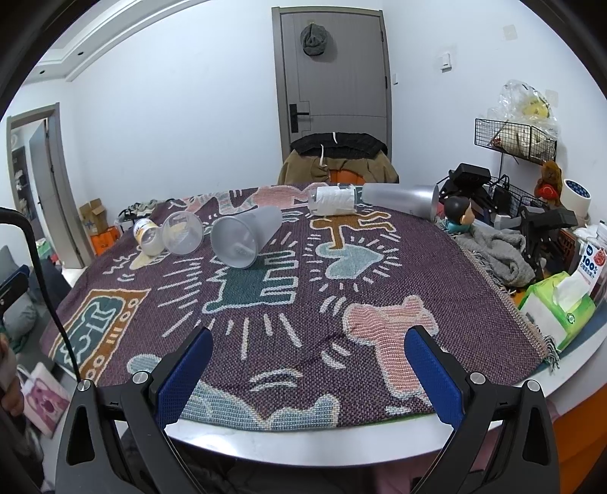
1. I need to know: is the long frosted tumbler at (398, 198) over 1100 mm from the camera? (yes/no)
No
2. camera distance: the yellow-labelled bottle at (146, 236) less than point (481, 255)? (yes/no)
No
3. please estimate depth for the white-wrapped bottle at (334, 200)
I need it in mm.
484 mm
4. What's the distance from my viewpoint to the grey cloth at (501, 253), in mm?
290 mm
